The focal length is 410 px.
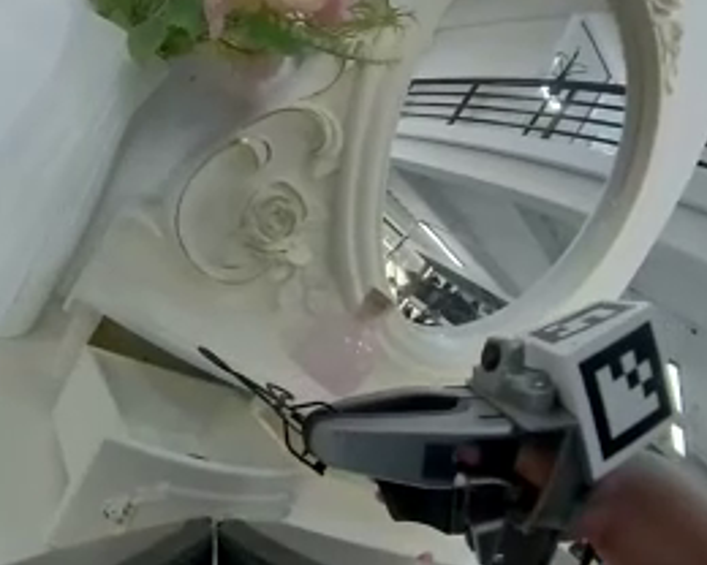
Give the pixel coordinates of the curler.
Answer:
(259, 389)

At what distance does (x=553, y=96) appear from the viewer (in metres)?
4.488

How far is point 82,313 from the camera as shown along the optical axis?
238 mm

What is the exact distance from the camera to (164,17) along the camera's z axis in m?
0.176

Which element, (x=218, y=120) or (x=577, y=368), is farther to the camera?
(x=218, y=120)

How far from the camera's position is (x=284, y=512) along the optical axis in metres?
0.243

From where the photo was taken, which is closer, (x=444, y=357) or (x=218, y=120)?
(x=218, y=120)

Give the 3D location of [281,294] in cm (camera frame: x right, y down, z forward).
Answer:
(-7.3, 1.2, 42.2)

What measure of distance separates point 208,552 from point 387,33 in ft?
1.344

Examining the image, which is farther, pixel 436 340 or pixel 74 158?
pixel 436 340

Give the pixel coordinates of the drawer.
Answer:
[145, 441]

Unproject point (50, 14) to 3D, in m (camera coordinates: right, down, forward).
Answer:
(-0.210, -0.215, 0.225)

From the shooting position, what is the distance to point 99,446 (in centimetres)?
14.3

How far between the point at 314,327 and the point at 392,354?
14.3 cm

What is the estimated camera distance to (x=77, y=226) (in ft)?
0.800

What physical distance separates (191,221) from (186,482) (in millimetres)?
239

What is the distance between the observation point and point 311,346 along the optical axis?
1.317 ft

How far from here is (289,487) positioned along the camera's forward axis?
235 mm

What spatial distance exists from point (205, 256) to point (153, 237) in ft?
0.169
